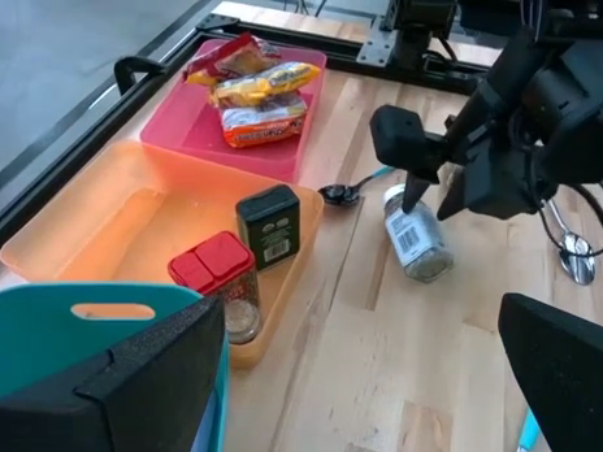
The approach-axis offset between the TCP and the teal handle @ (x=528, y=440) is 7 in.
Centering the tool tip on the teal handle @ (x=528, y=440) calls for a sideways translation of 6 in right.
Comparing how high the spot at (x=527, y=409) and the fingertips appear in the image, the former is lower.
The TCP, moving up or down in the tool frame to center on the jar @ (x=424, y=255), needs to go 4 in down.
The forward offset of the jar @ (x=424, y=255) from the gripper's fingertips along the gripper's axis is 12 in.
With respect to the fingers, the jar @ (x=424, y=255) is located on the right.
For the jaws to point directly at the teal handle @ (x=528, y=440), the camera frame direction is down.
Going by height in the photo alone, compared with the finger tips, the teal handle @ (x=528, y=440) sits lower.
